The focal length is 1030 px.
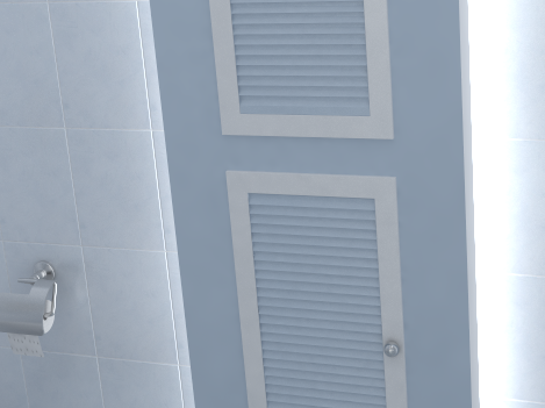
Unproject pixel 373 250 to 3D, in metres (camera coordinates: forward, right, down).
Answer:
(2.31, 0.23, 0.10)

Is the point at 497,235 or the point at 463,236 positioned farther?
the point at 497,235

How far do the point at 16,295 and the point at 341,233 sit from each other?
99 centimetres

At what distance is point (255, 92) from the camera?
2.28 meters

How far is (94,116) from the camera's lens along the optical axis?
2.69 meters

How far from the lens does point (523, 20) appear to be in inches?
87.1

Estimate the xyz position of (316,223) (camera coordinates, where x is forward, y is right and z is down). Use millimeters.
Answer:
(2335, 100, 44)

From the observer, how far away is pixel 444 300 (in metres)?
2.29

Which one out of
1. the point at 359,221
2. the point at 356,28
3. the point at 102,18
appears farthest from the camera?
the point at 102,18

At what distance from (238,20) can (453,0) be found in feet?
1.56

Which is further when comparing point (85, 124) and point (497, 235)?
point (85, 124)

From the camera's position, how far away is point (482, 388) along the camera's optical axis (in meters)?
2.56

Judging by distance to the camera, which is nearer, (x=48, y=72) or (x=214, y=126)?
(x=214, y=126)

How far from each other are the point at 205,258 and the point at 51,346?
75 centimetres

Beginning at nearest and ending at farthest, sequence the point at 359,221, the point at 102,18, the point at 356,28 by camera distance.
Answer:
the point at 356,28
the point at 359,221
the point at 102,18

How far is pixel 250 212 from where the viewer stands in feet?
7.82

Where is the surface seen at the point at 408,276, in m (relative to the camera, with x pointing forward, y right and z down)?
(2.30, 0.30, 0.16)

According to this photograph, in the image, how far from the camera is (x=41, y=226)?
2.87 metres

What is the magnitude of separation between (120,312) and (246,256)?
598mm

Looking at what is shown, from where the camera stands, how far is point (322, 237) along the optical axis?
2348 mm

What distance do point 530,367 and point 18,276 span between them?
4.68ft

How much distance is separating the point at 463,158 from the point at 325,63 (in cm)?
36

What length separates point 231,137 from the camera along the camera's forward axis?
7.69ft
